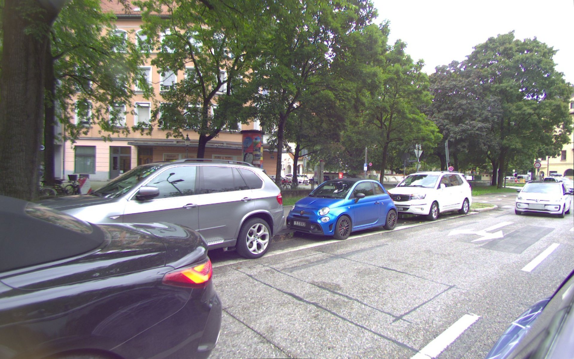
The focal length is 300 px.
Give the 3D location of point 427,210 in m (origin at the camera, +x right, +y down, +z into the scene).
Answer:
(5.14, 1.18, 10.58)

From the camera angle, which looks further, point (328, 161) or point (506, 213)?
point (328, 161)

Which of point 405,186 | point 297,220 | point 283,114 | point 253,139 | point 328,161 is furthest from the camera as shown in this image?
point 328,161

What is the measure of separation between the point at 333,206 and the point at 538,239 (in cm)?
516

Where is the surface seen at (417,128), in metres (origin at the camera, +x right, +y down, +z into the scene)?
(9.79, -3.32, 21.62)

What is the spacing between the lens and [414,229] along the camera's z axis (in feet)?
28.2

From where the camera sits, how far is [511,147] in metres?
32.6

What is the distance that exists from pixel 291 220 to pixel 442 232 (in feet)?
14.1

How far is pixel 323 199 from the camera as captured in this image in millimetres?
7606

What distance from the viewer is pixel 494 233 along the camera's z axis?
26.7ft

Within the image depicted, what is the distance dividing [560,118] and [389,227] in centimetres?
3308

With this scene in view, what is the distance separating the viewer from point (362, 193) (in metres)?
8.70

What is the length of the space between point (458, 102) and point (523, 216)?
20.6 meters

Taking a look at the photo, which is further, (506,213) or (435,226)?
(506,213)

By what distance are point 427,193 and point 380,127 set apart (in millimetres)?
13146

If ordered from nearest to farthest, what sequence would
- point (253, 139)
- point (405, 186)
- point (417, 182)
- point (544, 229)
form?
point (544, 229)
point (405, 186)
point (417, 182)
point (253, 139)

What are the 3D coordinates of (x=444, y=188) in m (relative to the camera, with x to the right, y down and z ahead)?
(6.16, 0.45, 11.33)

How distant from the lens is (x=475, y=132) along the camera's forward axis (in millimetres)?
27764

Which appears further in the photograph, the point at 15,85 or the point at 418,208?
the point at 418,208

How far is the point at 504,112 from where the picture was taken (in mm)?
28895

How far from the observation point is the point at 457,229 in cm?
883

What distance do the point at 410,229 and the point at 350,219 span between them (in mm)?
2433

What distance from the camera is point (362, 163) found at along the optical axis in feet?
155
